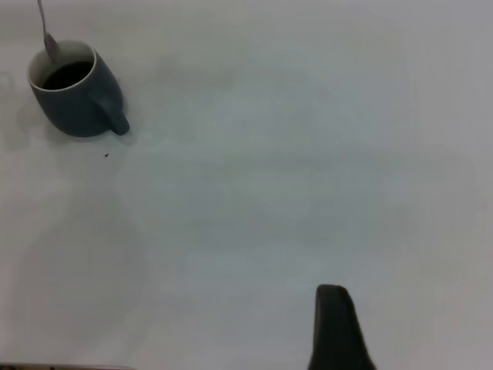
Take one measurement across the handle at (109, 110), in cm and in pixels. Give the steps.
Real span ≈ 5.6 cm
Opposite edges: (100, 95), (124, 133)
Apparent span = √((124 - 100)² + (133 - 95)²) = 45 px
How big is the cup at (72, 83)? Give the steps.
Real span ≈ 11.1 cm
Opposite edges: (58, 54), (98, 134)
Apparent span = √((98 - 58)² + (134 - 54)²) = 89 px
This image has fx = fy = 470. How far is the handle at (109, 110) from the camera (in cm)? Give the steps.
Distance from the camera = focal length × real span / apparent span = 470 × 5.6 / 45 = 58.5 cm
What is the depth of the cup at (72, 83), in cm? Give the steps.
Distance from the camera = focal length × real span / apparent span = 470 × 11.1 / 89 = 58.6 cm
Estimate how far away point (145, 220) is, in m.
0.54
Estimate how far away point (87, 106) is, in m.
0.56
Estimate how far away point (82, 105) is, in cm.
55.4
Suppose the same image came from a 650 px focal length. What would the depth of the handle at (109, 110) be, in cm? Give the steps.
Distance from the camera = focal length × real span / apparent span = 650 × 5.6 / 45 = 80.9 cm
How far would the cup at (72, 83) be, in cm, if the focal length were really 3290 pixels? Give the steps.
Distance from the camera = focal length × real span / apparent span = 3290 × 11.1 / 89 = 410.3 cm
